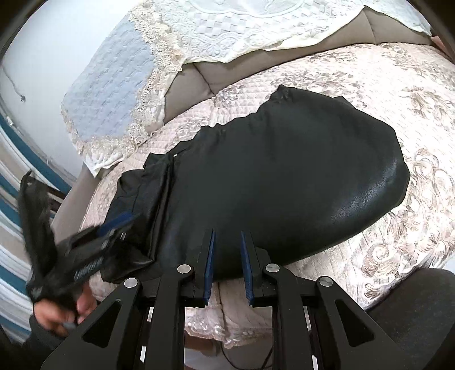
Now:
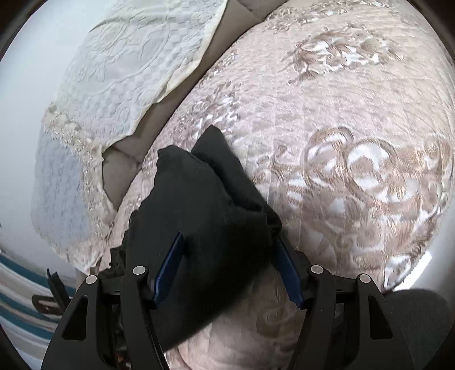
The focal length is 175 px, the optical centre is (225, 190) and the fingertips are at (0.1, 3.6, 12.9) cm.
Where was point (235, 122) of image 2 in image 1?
[362, 107]
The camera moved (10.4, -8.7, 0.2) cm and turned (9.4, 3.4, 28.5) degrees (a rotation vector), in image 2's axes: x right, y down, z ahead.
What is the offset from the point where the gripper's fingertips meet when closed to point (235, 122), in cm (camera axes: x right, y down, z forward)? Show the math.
In image 1: (362, 107)
Lens distortion: too large to triangulate
Estimated depth ≈ 21.2 cm
Right of the camera ≈ 1.2 cm
Down from the camera ≈ -8.6 cm
From the fingertips = (right, down, depth) − fingertips = (1.2, -8.6, 21.2) − (0.1, 3.6, 12.9) = (1.1, -12.2, 8.3) cm
Between the fingers? no
